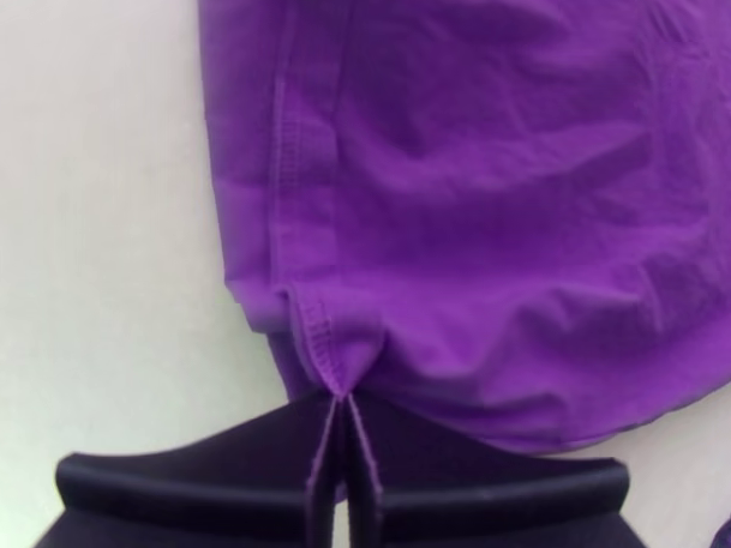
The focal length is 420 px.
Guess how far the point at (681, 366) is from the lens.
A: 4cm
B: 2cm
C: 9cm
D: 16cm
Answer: D
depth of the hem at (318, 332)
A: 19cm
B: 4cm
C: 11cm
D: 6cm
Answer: C
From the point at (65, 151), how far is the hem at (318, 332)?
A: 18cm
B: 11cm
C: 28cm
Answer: B
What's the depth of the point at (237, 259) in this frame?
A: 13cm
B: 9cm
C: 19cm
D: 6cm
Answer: A
